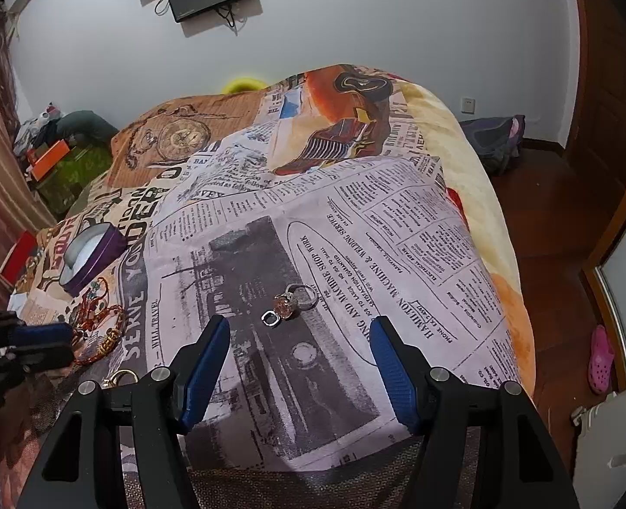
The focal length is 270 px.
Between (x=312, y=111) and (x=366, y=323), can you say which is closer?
(x=366, y=323)

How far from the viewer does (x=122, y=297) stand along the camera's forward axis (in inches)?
6.80

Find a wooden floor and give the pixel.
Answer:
(552,246)

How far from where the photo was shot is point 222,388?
4.76 inches

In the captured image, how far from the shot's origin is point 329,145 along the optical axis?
1.227 ft

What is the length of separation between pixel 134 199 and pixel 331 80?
50.9 cm

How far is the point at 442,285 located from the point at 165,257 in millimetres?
207

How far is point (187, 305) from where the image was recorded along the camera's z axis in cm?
16.5

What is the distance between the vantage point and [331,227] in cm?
21.5

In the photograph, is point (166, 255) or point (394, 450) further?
point (166, 255)

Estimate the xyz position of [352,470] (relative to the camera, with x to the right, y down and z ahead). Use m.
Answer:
(0.019, 0.094, 0.089)

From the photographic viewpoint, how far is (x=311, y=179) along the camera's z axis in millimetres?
257

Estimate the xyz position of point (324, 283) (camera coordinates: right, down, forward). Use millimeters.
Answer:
(8, 20, 179)

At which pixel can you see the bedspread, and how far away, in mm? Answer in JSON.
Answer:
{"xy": [348, 228], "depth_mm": 212}

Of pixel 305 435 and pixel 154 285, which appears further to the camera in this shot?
pixel 154 285

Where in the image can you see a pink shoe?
(600, 354)

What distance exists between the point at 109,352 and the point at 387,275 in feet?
0.644

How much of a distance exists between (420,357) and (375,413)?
0.160ft

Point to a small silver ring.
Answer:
(271, 318)

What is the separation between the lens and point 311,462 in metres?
0.093

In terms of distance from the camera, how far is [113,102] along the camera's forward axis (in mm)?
1109
